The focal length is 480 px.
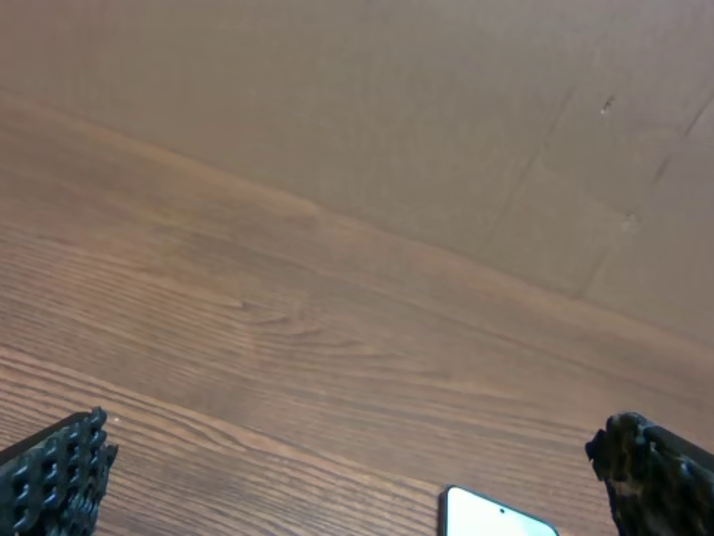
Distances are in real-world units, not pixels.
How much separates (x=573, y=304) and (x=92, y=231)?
55.7 cm

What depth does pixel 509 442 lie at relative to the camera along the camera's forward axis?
14.53 inches

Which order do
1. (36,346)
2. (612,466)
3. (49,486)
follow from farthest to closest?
(36,346) > (612,466) > (49,486)

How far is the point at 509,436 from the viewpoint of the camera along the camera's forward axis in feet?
1.227

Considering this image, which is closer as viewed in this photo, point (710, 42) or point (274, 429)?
point (274, 429)

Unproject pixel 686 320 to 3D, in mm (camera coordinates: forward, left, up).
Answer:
(667, -447, -72)

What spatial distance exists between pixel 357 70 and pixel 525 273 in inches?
13.25

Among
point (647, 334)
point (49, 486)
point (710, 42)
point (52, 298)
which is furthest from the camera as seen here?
point (647, 334)

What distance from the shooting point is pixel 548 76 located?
0.540 meters

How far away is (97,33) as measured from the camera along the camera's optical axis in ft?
1.798

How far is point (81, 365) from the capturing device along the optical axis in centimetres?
29.1

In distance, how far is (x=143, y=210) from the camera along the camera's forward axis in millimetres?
462

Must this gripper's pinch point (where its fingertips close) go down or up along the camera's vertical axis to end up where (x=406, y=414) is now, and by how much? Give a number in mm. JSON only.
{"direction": "down", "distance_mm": 74}

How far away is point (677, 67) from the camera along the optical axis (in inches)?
20.78

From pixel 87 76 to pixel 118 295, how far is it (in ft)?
1.195

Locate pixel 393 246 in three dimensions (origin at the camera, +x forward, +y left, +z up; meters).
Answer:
(0.586, -0.044, 0.026)

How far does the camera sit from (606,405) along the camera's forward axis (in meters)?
0.456

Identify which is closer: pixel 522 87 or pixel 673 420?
pixel 673 420

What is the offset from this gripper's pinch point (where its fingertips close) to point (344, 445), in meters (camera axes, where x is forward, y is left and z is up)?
(0.217, 0.004, -0.081)

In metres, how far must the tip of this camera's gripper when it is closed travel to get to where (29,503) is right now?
0.051

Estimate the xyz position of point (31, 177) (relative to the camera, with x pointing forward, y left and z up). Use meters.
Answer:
(0.441, 0.306, 0.085)

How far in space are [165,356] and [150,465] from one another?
3.25 inches

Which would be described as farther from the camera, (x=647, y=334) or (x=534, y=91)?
(x=647, y=334)

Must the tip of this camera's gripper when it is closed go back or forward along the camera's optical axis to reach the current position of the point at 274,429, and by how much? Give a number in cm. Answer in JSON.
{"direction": "forward", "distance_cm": 20.8}

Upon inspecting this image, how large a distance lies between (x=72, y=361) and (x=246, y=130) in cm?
37.4

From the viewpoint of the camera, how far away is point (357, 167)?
0.599 meters

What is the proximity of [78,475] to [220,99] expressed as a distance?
55.9 cm
